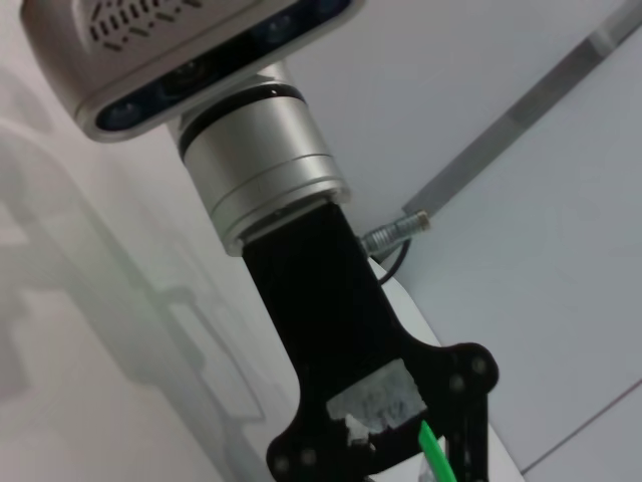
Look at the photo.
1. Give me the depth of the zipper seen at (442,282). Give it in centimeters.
I'd need a view that shows the zipper, and this one doesn't.
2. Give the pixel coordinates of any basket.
I can't spot any basket.
3. What depth would a depth sensor at the camera report for the strip seen at (431,450)? Give it in centimeters.
17.2 cm.
